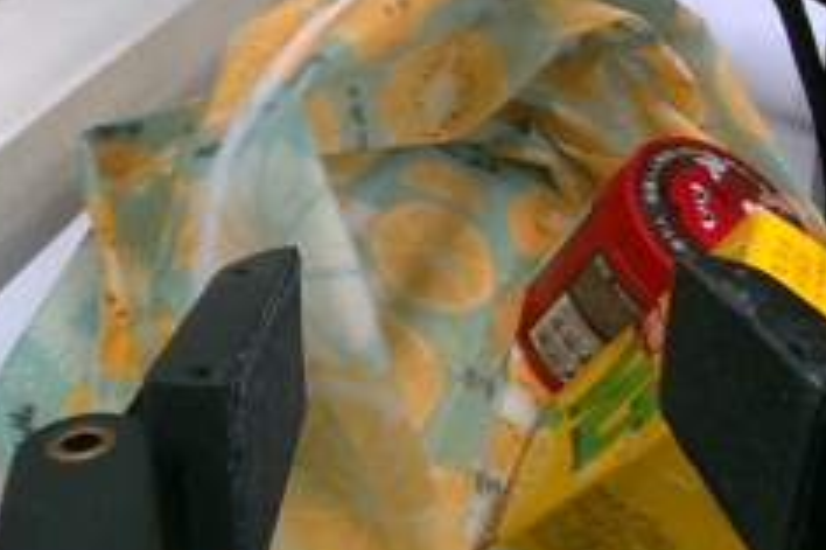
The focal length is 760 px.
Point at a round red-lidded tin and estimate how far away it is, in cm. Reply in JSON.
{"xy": [684, 190], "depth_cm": 21.8}
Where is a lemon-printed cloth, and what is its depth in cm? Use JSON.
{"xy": [432, 103], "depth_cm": 26.0}
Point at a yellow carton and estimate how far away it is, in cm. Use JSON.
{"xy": [614, 537], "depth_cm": 17.2}
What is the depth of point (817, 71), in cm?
38.9
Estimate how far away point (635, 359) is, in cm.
20.1
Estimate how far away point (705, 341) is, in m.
0.091
